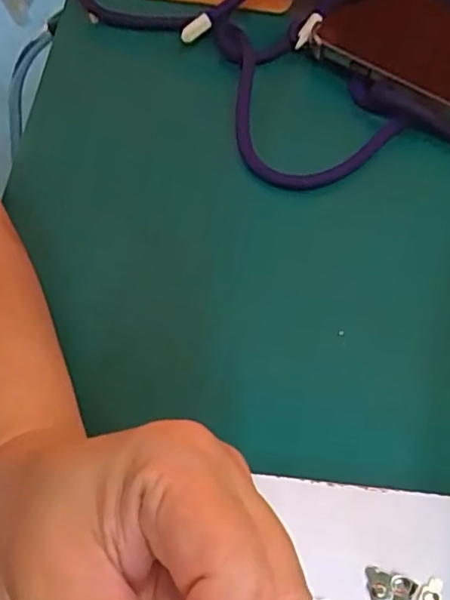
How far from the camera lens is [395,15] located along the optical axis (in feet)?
1.406

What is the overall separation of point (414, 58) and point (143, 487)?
0.387 meters

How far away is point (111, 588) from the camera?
5.26 inches

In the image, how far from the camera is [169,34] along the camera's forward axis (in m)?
0.427

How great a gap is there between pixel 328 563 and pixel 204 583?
4.83 inches

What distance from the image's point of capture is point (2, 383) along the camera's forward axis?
0.214 m

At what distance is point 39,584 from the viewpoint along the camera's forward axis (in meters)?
0.136

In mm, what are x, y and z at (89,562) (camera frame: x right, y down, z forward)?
(-34, 65, 137)

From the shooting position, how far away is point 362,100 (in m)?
0.391

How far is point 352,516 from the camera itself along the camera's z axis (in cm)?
23.1

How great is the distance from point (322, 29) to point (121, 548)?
0.349 meters

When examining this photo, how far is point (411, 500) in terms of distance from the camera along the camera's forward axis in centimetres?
23.5

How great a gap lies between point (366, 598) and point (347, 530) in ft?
0.088

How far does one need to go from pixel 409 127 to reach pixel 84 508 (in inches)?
12.16

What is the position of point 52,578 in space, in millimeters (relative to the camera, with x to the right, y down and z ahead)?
(-43, 69, 136)

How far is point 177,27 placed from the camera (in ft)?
1.386

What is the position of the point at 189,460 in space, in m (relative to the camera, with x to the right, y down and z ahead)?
(-0.009, 0.040, 0.141)
